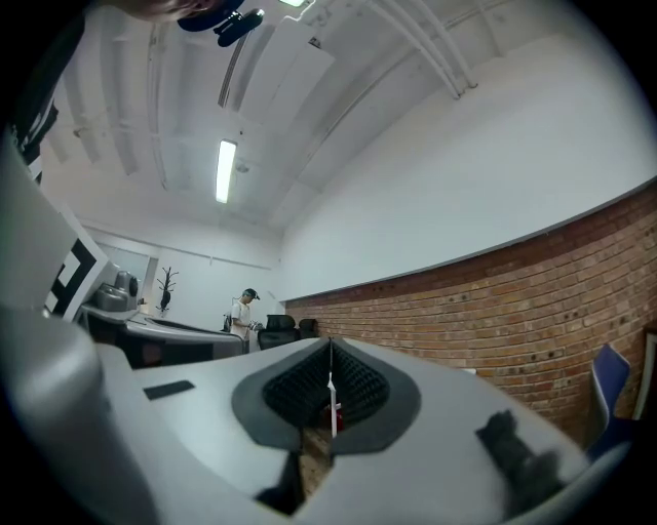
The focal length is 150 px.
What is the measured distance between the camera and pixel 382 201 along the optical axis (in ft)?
4.396

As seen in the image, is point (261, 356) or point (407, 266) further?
point (407, 266)

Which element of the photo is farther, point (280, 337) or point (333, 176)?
point (333, 176)

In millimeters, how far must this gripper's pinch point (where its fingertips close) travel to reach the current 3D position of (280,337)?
1714

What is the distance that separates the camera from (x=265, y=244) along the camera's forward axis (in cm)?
344.5

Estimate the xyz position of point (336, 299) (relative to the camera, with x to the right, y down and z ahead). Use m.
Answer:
(0.057, 0.454, 1.847)

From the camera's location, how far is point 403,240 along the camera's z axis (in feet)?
3.608

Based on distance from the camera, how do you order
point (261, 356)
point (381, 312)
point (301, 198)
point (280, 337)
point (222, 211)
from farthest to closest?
point (222, 211) → point (301, 198) → point (280, 337) → point (381, 312) → point (261, 356)

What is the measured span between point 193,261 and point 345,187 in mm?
3128

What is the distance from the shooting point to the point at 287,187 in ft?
8.218

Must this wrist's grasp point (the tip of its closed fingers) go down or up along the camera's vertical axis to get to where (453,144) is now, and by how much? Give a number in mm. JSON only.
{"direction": "up", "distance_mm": 943}

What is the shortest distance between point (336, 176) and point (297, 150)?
68.9cm

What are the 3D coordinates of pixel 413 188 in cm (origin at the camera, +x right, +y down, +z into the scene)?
(65.3, -59.6, 108.9)

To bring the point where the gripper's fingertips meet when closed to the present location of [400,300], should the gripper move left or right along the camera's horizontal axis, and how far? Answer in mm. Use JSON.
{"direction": "right", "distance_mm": 564}

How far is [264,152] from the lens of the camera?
1.879 meters

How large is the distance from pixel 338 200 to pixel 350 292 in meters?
1.203

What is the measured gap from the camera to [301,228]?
2834 mm

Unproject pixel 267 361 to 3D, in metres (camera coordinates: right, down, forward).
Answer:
(-0.031, 0.048, 0.064)

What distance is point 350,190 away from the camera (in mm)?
1789

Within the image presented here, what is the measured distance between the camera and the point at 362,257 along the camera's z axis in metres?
1.421

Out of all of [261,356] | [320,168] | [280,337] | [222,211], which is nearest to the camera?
[261,356]

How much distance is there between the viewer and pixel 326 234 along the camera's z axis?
2.033m

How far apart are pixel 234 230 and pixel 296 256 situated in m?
1.684

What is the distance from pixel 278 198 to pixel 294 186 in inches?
21.96

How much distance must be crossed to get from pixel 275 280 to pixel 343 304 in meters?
2.139

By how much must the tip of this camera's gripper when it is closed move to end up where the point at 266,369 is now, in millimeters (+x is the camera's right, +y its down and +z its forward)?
(-22, -6, -49)
